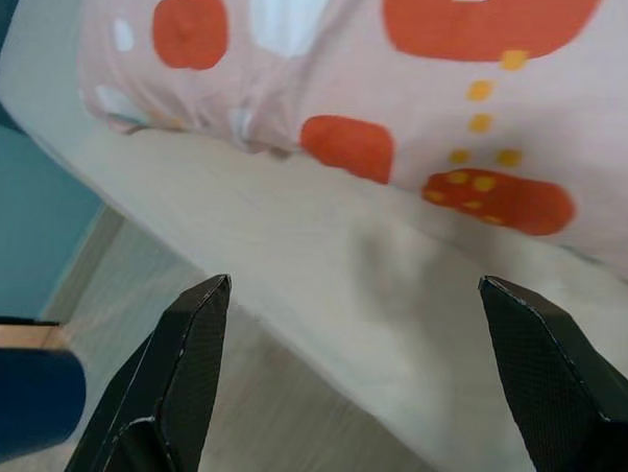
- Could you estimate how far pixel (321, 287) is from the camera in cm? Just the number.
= 32.8
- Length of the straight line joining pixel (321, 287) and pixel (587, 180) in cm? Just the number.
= 20.4
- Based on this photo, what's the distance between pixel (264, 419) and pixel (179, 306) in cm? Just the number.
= 81.0
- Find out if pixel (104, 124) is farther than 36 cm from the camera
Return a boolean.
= true
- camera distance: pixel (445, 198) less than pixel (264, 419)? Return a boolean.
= true
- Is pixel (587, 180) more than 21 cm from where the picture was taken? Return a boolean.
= false
